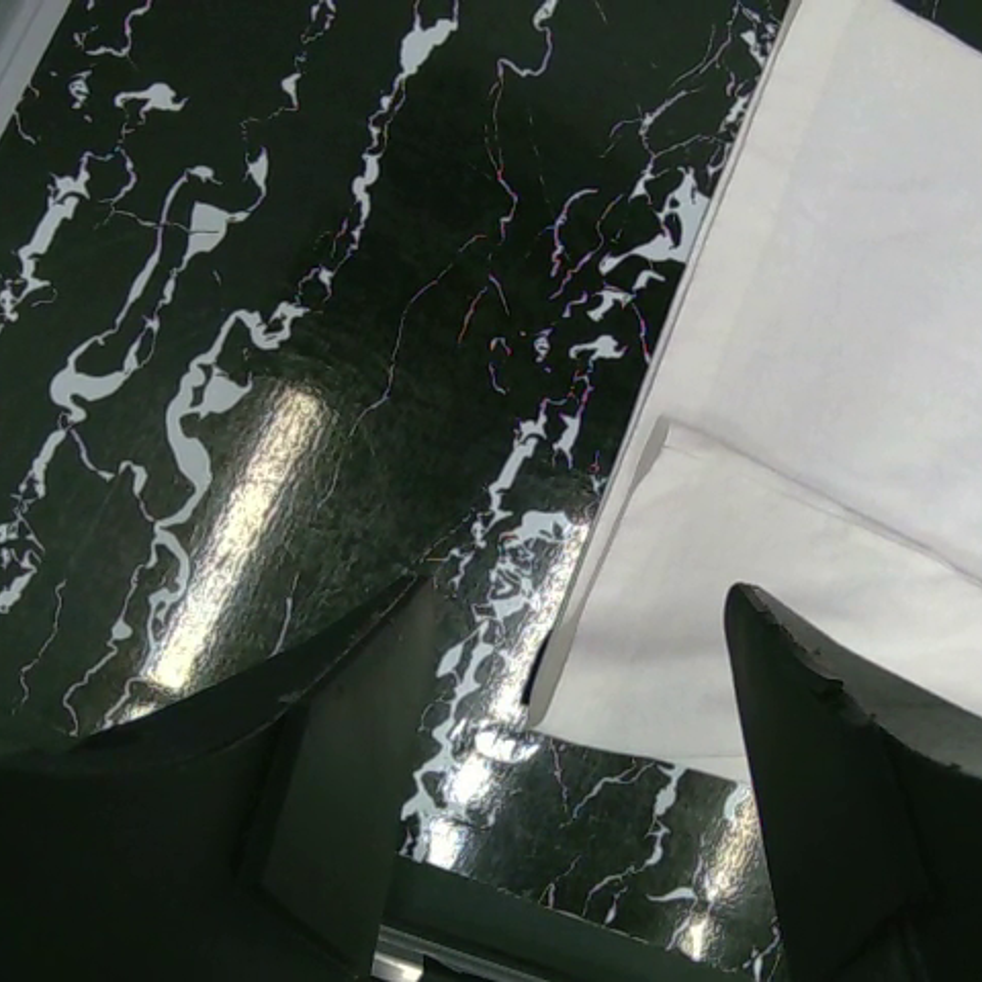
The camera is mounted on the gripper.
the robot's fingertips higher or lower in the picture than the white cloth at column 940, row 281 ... Lower.
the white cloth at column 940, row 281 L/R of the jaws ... Right.
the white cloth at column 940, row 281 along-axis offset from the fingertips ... 9in.
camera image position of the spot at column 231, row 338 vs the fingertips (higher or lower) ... Higher.
